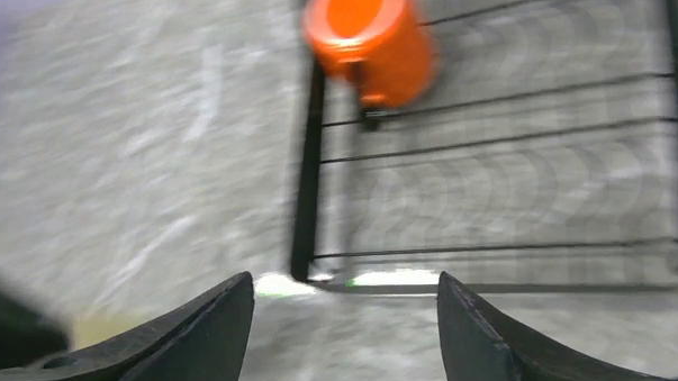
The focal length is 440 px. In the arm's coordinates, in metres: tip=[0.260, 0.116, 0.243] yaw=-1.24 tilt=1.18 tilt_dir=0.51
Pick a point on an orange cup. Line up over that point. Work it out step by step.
Orange cup: at (368, 38)
Spot straight below the gripper: (471, 323)
Gap right in the picture ≈ -0.041 m
Gap up in the picture ≈ 0.201 m
Picture right, in the arm's axes = (cos(yaw), sin(yaw)) = (cos(-1.24), sin(-1.24)) = (0.325, -0.946)
Picture up, in the arm's axes = (-sin(yaw), cos(yaw)) = (0.946, 0.325)
Move = gap right · picture right + gap up · picture up = -0.041 · (0.325, -0.946) + 0.201 · (0.946, 0.325) = (0.177, 0.104) m
Goal = tip + move = (0.260, 0.116) + (0.177, 0.104) = (0.437, 0.220) m
Distance to move = √(0.177² + 0.104²) = 0.205 m
Lined up to begin with (within 0.02 m)? 0.205 ≥ 0.02, so no
